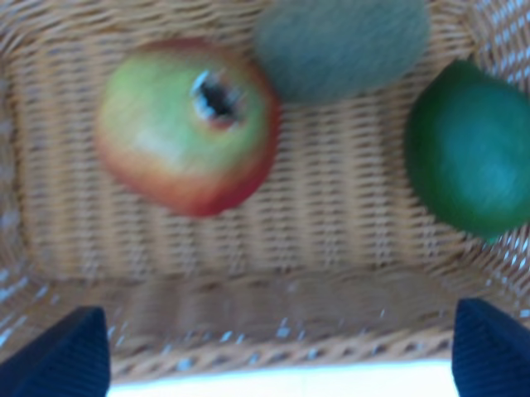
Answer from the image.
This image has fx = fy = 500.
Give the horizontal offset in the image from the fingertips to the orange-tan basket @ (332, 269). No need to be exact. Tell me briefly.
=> Just about 3 cm right.
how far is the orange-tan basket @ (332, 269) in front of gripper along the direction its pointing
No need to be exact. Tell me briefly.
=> 13 cm in the pointing direction.
